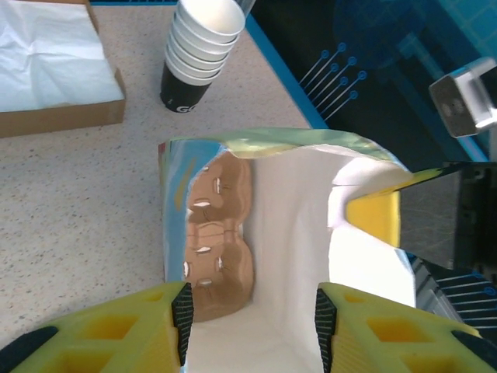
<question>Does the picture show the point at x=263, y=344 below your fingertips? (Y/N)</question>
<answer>Y</answer>
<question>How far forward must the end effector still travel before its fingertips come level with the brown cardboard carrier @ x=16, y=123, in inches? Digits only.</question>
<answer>11.6</answer>
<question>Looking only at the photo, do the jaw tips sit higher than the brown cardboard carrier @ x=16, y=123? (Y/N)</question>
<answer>N</answer>
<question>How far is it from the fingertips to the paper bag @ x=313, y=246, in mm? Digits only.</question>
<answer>149</answer>
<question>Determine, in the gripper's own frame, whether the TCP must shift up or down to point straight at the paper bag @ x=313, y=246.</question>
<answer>down</answer>
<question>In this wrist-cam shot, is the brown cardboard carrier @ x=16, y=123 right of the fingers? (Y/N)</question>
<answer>N</answer>
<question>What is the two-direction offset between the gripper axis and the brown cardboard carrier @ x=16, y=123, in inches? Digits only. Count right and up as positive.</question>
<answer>[-11.7, -1.1]</answer>
